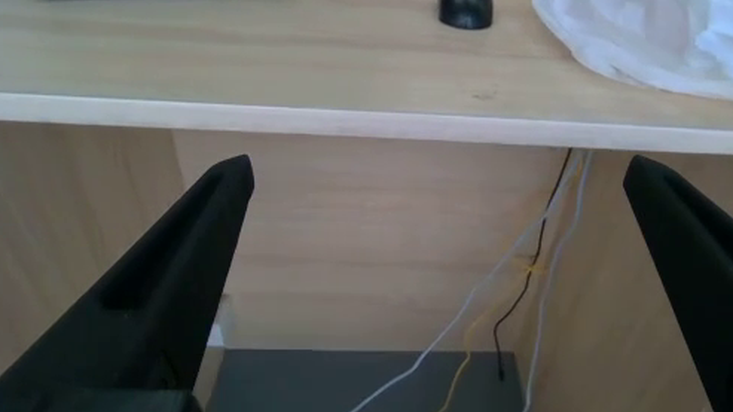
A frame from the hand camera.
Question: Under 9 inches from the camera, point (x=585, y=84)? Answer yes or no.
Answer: no

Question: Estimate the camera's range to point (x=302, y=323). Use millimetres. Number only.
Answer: 1214

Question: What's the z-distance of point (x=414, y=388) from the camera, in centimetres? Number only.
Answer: 115.9

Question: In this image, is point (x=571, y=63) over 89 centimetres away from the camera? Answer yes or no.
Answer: no

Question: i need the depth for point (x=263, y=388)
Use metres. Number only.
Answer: 1.176

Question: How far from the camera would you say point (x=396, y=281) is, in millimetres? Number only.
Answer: 1091

